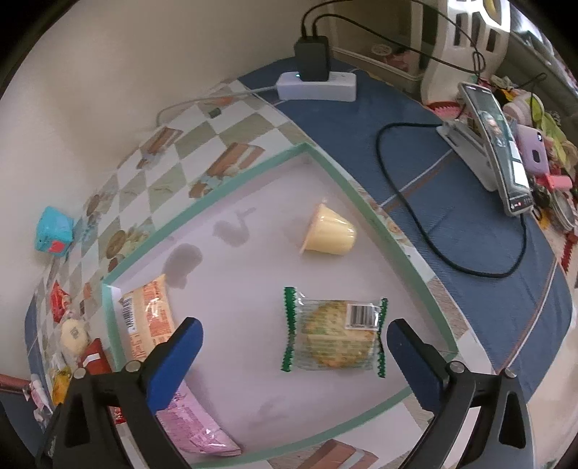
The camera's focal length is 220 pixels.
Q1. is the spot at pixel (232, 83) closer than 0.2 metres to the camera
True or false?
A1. false

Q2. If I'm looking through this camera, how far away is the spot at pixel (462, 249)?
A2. 169 millimetres

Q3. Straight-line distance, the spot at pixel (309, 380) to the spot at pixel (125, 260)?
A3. 228 millimetres

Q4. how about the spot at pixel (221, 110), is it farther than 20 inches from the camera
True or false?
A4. false

